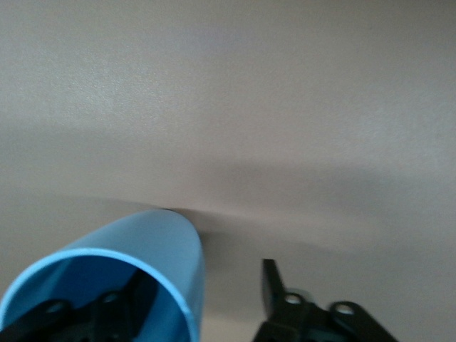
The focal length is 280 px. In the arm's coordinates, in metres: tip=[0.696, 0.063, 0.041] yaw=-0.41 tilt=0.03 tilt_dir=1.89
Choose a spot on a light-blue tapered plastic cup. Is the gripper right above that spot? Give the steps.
Light-blue tapered plastic cup: pixel (155, 241)
Where the gripper would land: (211, 272)
Error right in the image ≈ -0.021 m
Error up in the image ≈ 0.032 m
Image right, in the arm's axes = (cos(yaw), sin(yaw)) = (cos(-0.41), sin(-0.41)) = (0.917, -0.399)
Image up, in the arm's axes = (-sin(yaw), cos(yaw)) = (0.399, 0.917)
Move = error right × image right + error up × image up = -0.021 × (0.917, -0.399) + 0.032 × (0.399, 0.917) = (-0.006, 0.038) m
New position = tip + move = (0.696, 0.063) + (-0.006, 0.038) = (0.690, 0.101) m
Distance to move = √((-0.006)² + 0.038²) = 0.038 m
Lined up (within 0.02 m)? 0.038 ≥ 0.02, so no
